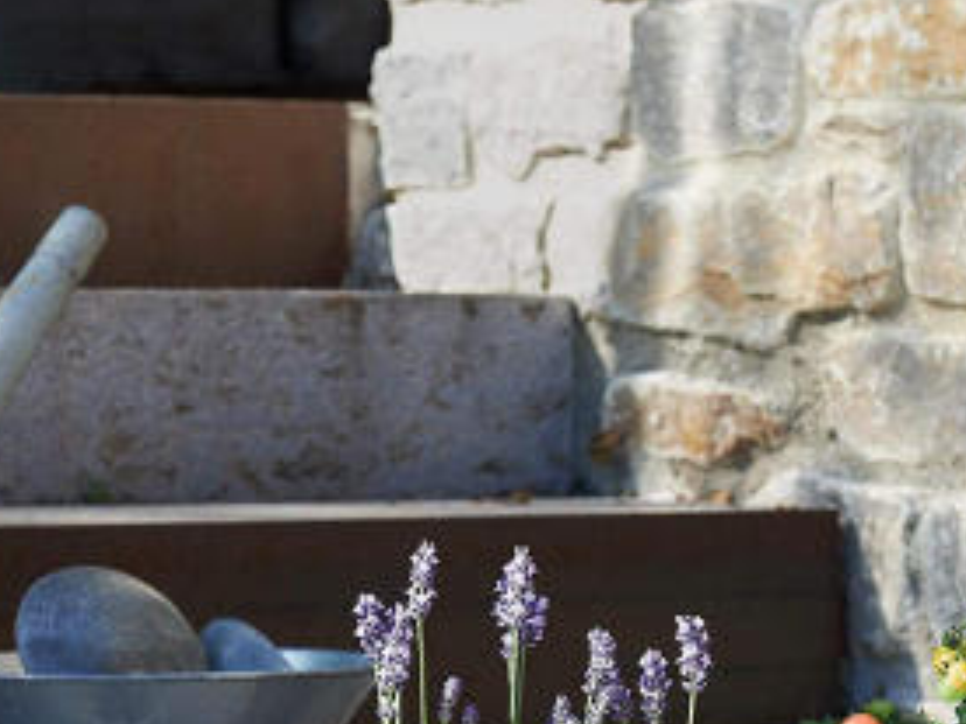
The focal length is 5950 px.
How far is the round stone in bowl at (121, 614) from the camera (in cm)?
472.1
